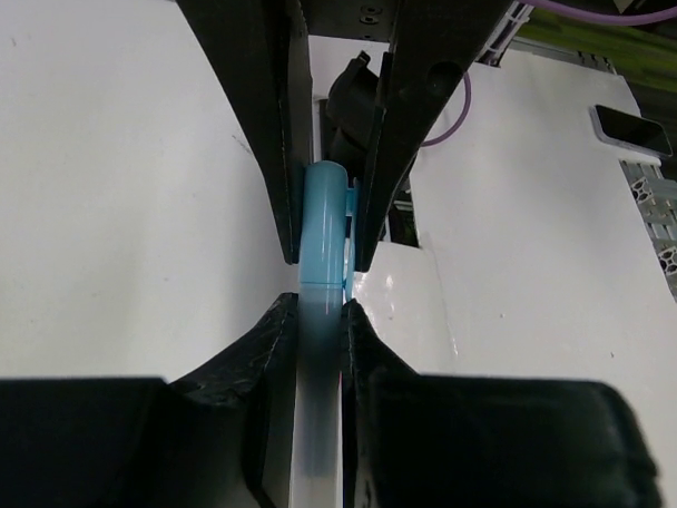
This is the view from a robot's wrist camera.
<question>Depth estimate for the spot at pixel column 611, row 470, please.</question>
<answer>Around 1.2 in.</answer>
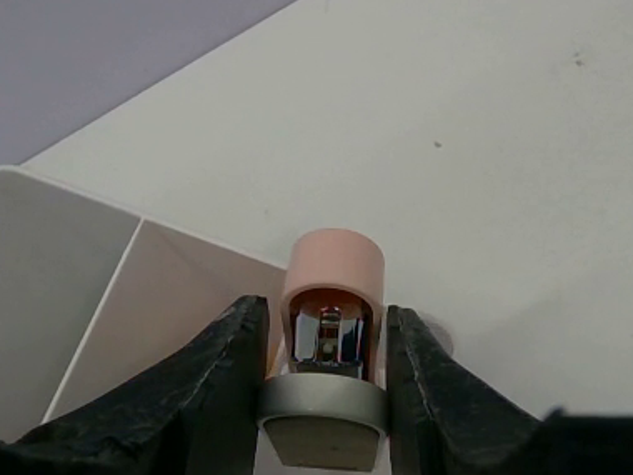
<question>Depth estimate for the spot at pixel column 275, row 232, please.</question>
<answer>Around 12.9 in.</answer>
